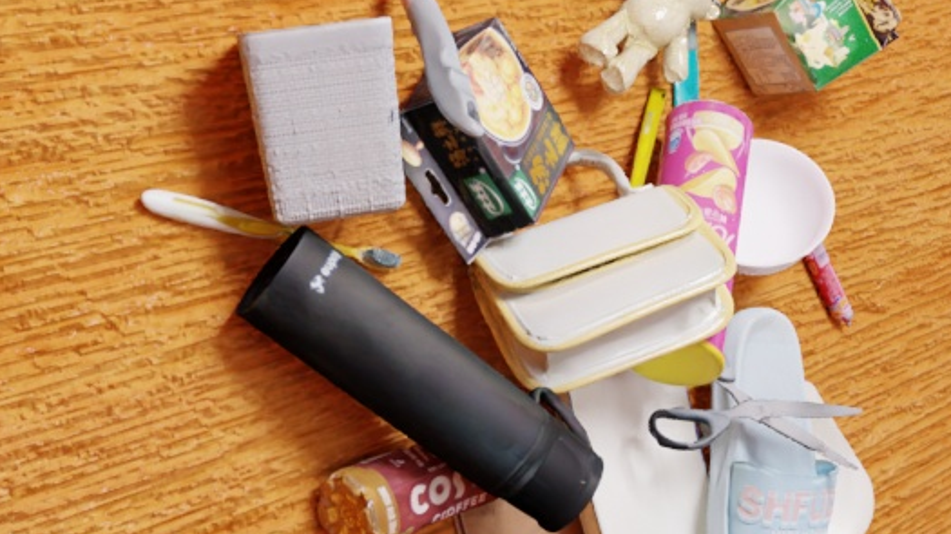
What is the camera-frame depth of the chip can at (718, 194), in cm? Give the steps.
Edge pixels: (711, 101), (675, 387)
True size across the view ≈ 21.2 cm
Size in pixels = √((711 − 675)² + (387 − 101)²) = 288 px
Focal length ≈ 1660 px
Distance = focal length × true size ÷ size in pixels = 1660 × 21.2 ÷ 288 = 122.2 cm
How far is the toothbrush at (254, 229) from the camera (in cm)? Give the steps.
Edge pixels: (140, 198), (401, 263)
True size across the view ≈ 16.6 cm
Size in pixels = √((401 − 140)² + (263 − 198)²) = 269 px
Distance = focal length × true size ÷ size in pixels = 1660 × 16.6 ÷ 269 = 102.4 cm
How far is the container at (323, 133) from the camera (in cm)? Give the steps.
Edge pixels: (313, 25), (338, 219)
True size across the view ≈ 11.8 cm
Size in pixels = √((338 − 313)² + (219 − 25)²) = 196 px
Distance = focal length × true size ÷ size in pixels = 1660 × 11.8 ÷ 196 = 99.9 cm
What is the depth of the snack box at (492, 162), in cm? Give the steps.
Edge pixels: (426, 72), (520, 228)
True size across the view ≈ 12.2 cm
Size in pixels = √((520 − 426)² + (228 − 72)²) = 182 px
Distance = focal length × true size ÷ size in pixels = 1660 × 12.2 ÷ 182 = 111.3 cm
